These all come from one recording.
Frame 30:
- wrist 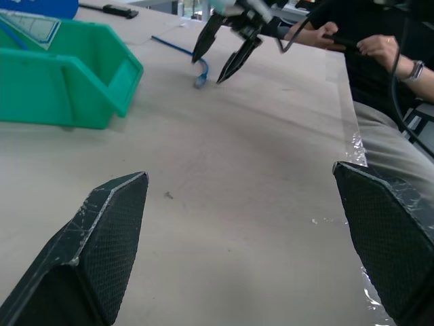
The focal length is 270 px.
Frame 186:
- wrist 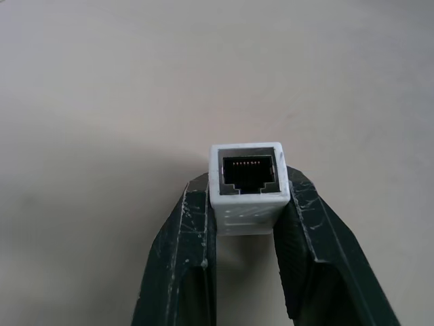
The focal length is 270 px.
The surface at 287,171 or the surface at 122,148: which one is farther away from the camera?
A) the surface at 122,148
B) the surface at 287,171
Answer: A
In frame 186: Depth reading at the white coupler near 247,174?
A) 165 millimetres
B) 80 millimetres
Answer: B
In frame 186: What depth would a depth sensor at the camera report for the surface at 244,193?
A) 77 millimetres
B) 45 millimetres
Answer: A
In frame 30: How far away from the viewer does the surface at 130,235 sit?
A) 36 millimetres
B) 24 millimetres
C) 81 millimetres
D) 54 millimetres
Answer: C
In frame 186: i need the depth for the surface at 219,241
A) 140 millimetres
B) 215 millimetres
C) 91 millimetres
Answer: C
